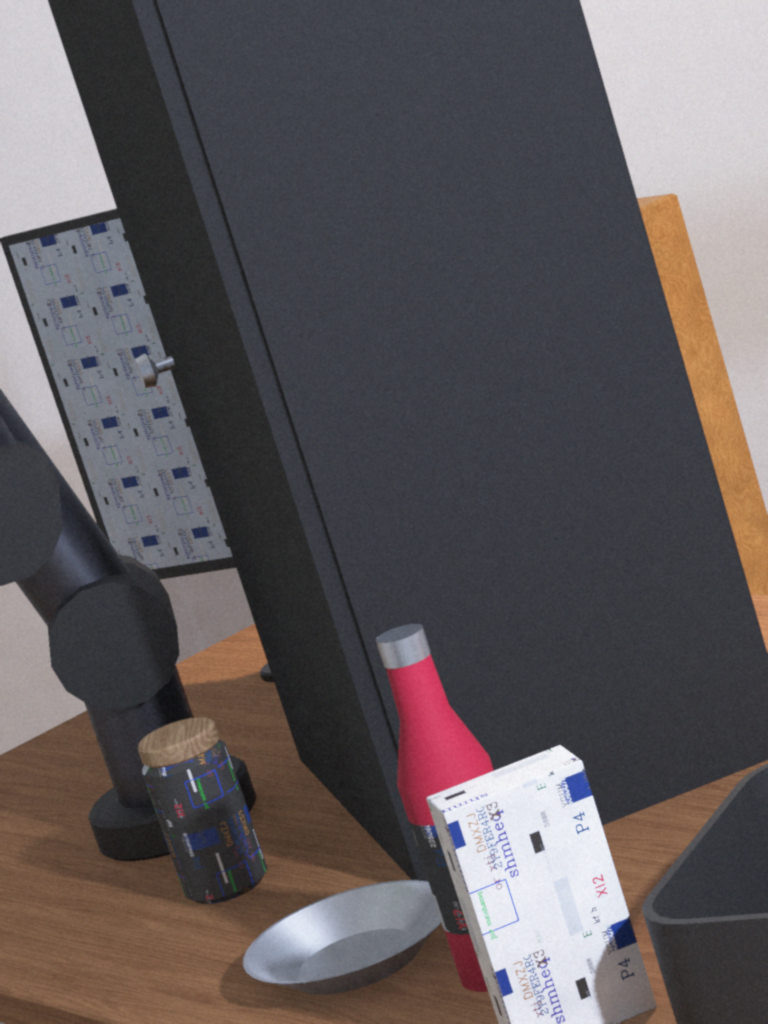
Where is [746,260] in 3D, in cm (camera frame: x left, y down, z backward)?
(-58.6, -40.7, -443.5)

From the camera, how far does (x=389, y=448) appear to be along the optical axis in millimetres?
1841

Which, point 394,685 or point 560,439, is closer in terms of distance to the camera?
point 394,685

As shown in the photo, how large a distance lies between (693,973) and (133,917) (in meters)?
0.627

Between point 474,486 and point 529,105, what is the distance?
258 millimetres

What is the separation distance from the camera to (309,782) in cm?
221.0

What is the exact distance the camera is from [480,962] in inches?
63.68

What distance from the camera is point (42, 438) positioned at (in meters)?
4.369

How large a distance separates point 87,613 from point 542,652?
15.73 inches

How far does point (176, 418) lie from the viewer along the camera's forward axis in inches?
100.97

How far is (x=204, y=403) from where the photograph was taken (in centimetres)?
207.4

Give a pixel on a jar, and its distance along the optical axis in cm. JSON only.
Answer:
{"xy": [201, 811], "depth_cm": 198.5}

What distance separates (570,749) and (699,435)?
236 mm

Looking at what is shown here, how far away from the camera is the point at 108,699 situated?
212.0 centimetres

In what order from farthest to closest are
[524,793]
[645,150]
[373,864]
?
1. [645,150]
2. [373,864]
3. [524,793]

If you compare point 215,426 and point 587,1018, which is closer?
point 587,1018

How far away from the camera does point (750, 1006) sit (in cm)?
151.1

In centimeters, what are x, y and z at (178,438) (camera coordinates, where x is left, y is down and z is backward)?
(19.3, -6.9, -257.2)
